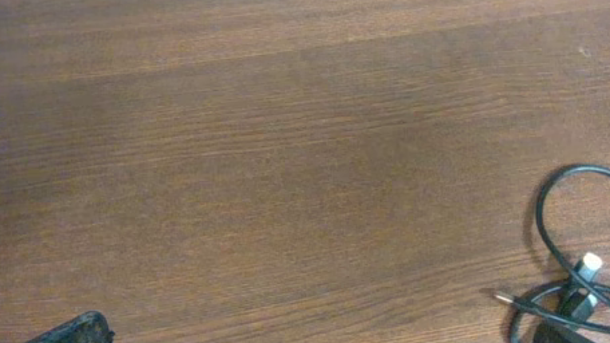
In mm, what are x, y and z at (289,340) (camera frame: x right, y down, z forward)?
(-12, 136, 344)

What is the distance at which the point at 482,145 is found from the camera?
15.74 inches

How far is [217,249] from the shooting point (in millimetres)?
374

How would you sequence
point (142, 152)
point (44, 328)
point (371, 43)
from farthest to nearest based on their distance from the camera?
point (371, 43) > point (142, 152) > point (44, 328)

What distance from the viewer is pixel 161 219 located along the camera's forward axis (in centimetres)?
38.7

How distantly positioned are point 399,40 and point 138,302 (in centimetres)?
34.7

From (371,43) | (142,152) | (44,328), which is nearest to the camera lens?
(44,328)

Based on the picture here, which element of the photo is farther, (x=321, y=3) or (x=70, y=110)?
(x=321, y=3)

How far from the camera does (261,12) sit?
466 millimetres

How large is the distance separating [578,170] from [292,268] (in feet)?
0.908

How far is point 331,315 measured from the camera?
1.148 ft

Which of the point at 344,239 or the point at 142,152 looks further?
the point at 142,152

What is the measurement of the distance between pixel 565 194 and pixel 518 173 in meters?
0.045

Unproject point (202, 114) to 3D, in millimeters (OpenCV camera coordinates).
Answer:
(-97, -54, 424)

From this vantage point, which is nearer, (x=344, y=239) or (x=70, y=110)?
(x=344, y=239)

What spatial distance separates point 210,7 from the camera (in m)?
0.471

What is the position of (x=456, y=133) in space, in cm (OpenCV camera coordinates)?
(14.4, -3.6, 40.6)

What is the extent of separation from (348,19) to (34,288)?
1.262ft

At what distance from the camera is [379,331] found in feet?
1.126

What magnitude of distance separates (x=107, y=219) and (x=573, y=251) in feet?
1.337

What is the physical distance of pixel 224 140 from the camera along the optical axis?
16.27 inches

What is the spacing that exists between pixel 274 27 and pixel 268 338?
11.98 inches

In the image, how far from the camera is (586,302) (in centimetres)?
33.8
